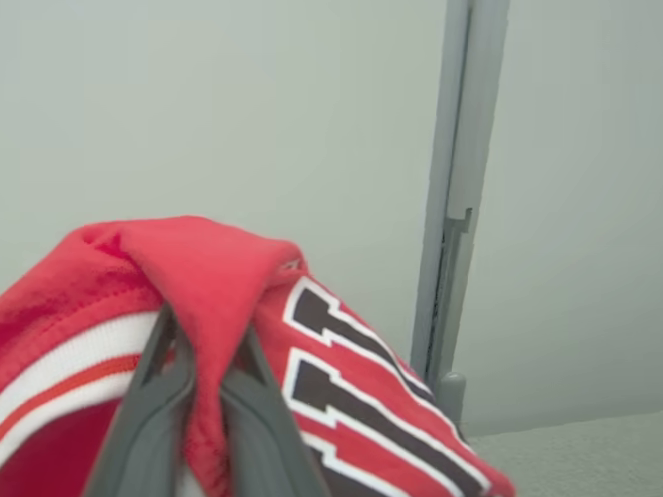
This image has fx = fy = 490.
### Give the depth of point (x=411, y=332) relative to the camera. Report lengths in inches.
30.1in from the camera.

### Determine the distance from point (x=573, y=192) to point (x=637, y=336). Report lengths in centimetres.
Best guess: 28.2cm.

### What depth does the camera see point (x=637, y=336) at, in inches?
Approximately 33.3in.

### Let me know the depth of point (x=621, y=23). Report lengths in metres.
About 0.661m from the camera.

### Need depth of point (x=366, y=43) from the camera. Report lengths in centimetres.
Around 59.4cm.

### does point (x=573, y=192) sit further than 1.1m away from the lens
no

